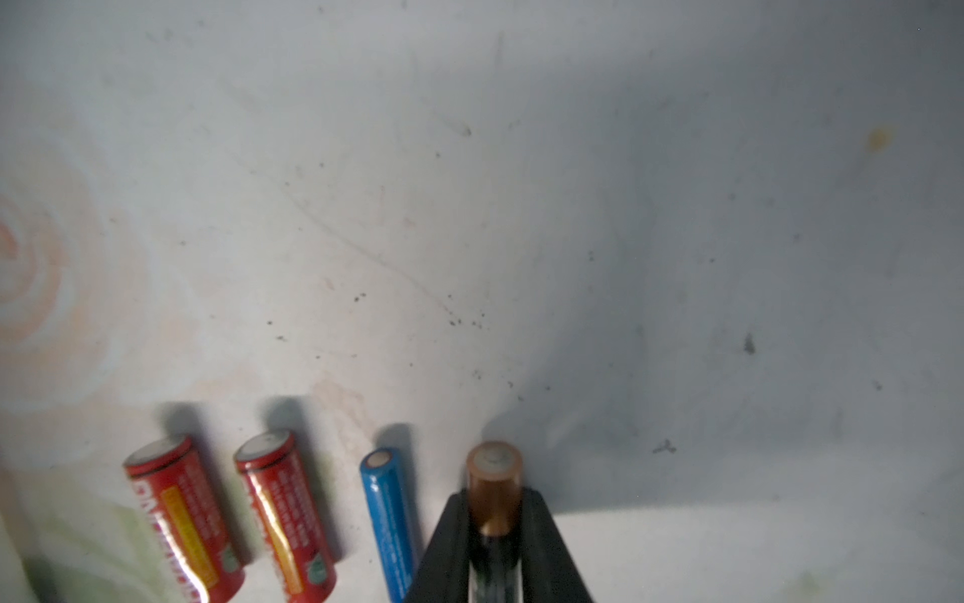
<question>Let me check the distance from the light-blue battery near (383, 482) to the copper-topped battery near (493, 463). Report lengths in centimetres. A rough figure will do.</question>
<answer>3 cm</answer>
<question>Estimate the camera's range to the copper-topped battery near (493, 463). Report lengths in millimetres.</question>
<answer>85 mm</answer>
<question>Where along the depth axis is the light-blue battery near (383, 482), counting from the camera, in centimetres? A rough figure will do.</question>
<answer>9 cm</answer>
